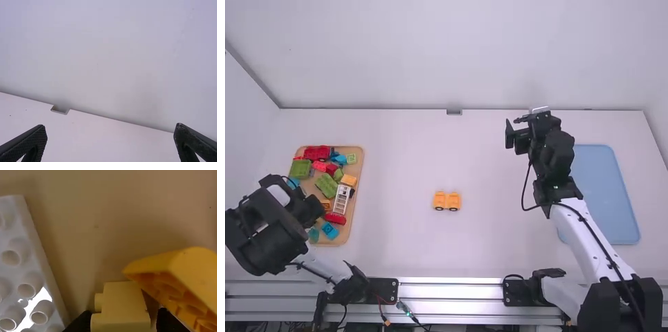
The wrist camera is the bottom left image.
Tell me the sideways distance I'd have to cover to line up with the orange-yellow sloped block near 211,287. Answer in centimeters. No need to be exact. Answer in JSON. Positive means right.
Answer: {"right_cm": 3}
